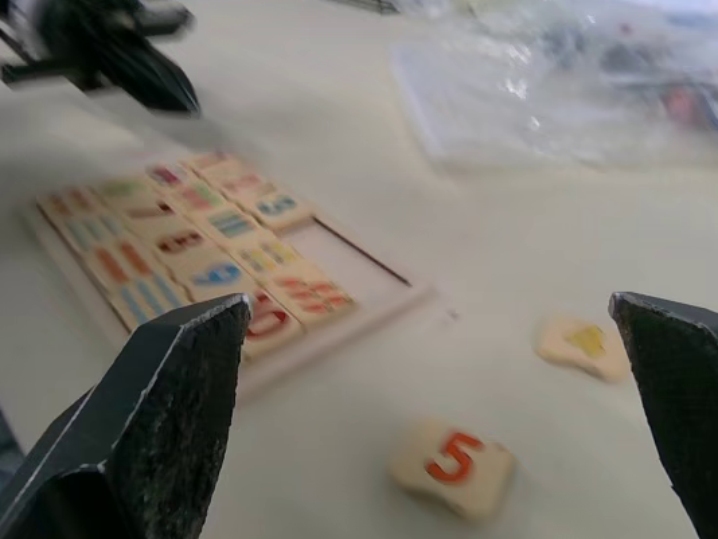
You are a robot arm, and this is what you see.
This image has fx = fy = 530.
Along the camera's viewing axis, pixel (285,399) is 0.190 meters out.
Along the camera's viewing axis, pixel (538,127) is 0.380 meters out.
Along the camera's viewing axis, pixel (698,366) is 0.073 meters out.
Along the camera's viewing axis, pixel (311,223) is 0.286 meters out.
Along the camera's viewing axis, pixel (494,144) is 0.353 meters out.
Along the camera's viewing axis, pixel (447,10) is 0.655 meters out.
